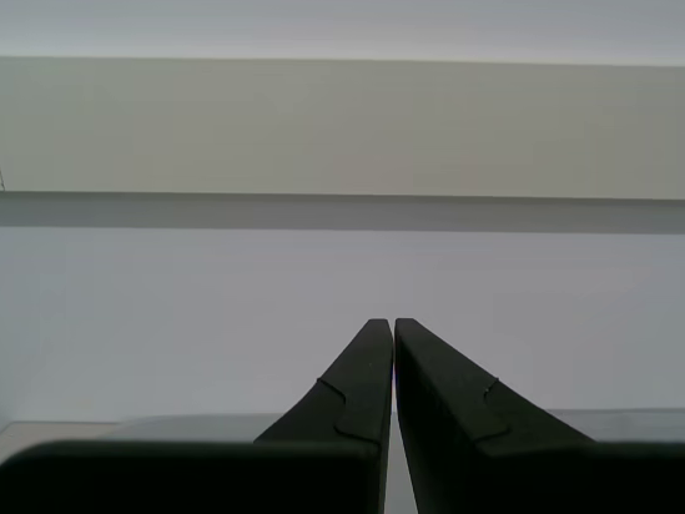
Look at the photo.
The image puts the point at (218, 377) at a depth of 57.9 cm.
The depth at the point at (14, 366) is 57.2 cm.
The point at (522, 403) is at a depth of 6.7 cm.
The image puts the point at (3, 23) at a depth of 43.4 cm.
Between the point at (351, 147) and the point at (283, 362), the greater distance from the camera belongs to the point at (283, 362).
